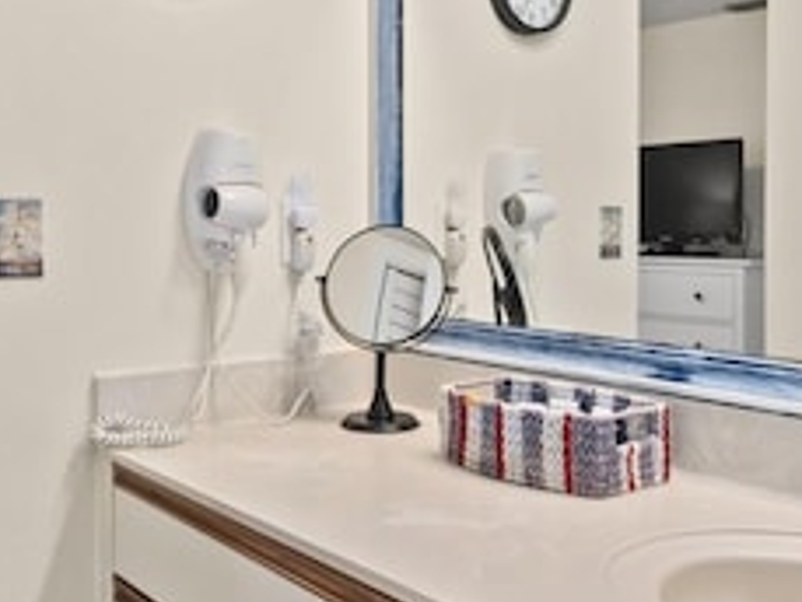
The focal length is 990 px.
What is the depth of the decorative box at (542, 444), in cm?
137.9
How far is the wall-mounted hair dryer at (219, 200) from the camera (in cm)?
175.9
